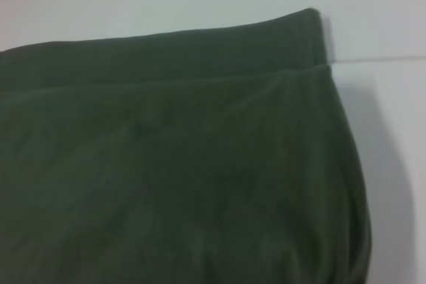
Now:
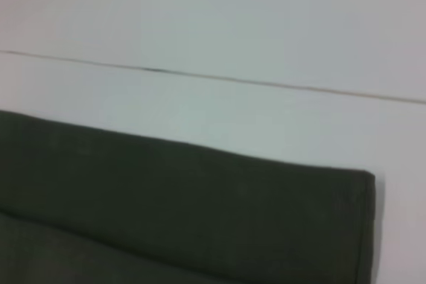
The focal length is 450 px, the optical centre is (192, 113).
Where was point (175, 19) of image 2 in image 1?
[134, 26]
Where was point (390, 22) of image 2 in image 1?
out of view
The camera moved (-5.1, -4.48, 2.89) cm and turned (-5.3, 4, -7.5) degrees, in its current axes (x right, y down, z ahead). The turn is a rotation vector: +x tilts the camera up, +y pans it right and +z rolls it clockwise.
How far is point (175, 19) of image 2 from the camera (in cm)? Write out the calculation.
Match in image 1: (134, 26)
Lens distortion: small
With the camera's turn undone = (134, 26) rotated by (5.3, -4, 7.5) degrees = (115, -28)
Parallax in x = 115 − 175 = -60 px
Pixels from centre = 115 − 192 = -77 px
Depth = (focal length × move right − pixels from centre × move ahead) ÷ parallax = (450 × (-5.1) − (-77) × 2.89) ÷ (-60) = (-2295 − (-222.53)) ÷ (-60) = -2072.47 ÷ (-60) = 34.5 cm
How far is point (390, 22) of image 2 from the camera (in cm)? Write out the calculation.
Match in image 1: out of view, so can't triangulate
Estimated depth ≈ 32.3 cm
